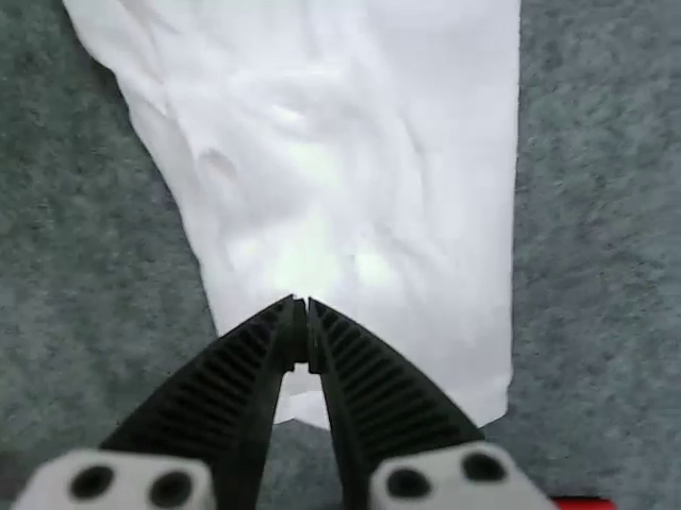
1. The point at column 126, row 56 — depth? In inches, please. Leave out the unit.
6.2
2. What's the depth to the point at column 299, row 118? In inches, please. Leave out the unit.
6.5
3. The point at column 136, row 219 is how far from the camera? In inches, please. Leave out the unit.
7.2
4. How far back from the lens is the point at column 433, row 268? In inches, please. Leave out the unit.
7.6
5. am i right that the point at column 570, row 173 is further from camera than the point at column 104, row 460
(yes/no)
yes
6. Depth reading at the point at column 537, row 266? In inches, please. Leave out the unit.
7.6
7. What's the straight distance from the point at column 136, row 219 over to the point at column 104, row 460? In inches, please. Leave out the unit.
4.8
